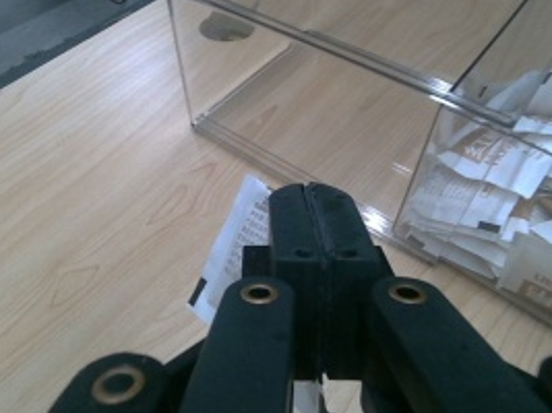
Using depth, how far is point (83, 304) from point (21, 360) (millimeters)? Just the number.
38

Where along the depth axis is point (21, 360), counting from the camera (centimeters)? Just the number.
22.0

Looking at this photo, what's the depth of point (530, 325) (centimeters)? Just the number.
23.8

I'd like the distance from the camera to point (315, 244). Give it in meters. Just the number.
0.086

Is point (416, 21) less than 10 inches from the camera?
No.

